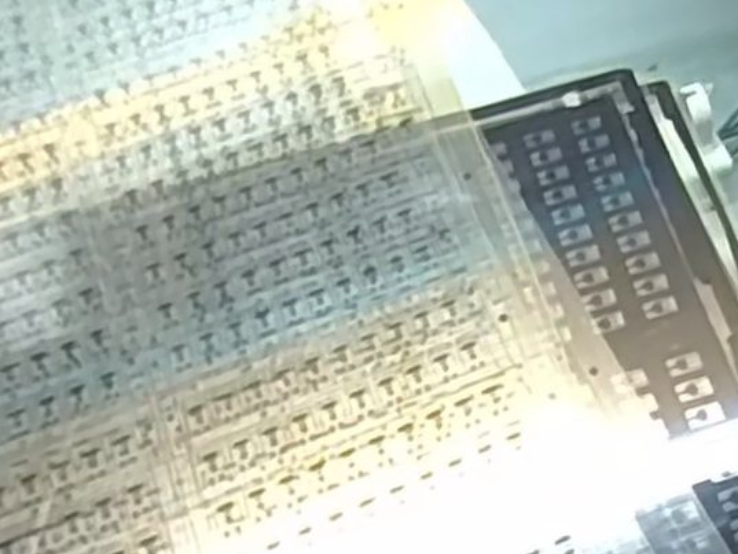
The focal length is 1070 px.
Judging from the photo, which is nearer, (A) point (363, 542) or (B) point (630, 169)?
(A) point (363, 542)

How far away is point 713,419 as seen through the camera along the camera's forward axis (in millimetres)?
325

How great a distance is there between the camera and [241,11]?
1.595ft

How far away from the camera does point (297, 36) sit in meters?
0.468

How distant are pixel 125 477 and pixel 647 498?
164 mm

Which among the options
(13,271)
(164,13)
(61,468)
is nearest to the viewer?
(61,468)

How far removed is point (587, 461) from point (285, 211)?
0.154m

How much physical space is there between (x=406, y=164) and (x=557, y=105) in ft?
0.212

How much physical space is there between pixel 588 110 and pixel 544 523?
0.561ft

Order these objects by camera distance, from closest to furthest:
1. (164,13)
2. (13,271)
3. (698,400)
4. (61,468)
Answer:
(698,400) < (61,468) < (13,271) < (164,13)

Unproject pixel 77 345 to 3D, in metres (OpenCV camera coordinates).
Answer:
(-0.096, 0.023, 0.400)

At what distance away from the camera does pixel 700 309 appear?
349 millimetres

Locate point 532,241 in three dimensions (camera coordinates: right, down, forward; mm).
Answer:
(59, -13, 382)

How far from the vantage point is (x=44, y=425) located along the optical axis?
383mm

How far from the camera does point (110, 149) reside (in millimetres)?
451

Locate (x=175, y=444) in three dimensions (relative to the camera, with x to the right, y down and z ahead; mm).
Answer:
(-59, 54, 366)

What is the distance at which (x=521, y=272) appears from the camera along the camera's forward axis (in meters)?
0.374

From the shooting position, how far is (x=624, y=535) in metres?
0.311

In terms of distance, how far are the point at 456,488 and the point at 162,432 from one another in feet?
0.326

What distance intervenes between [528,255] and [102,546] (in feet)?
0.535

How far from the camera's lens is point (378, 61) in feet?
1.471

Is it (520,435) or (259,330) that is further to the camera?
(259,330)
